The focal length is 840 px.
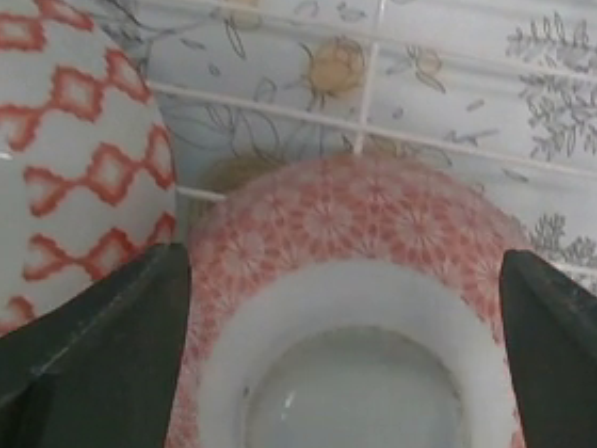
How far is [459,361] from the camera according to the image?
0.559 ft

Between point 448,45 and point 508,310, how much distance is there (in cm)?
13.9

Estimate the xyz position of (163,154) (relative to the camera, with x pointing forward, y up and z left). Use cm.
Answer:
(21.9, 1.8, 3.5)

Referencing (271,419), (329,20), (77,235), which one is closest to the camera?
(271,419)

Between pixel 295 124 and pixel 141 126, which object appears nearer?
pixel 141 126

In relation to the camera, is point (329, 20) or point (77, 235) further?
point (329, 20)

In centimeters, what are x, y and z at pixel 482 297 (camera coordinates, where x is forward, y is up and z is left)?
(17.6, -1.5, -3.9)

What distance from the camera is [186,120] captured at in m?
0.27

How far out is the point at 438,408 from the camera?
0.17 metres

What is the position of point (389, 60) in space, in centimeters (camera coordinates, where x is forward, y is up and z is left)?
(26.5, 5.2, -2.9)

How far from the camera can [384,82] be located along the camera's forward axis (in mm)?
266

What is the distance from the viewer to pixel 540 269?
12.9 cm

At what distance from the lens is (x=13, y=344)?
0.331 feet

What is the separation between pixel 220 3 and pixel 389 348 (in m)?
0.14

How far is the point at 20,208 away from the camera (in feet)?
0.63

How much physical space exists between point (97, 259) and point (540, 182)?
14.5 centimetres

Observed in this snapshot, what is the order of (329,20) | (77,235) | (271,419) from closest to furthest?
(271,419) < (77,235) < (329,20)

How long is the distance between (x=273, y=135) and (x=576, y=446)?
18.5 cm

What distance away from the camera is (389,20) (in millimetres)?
262

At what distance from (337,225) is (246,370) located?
0.115 ft

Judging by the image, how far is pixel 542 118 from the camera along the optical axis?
265 mm
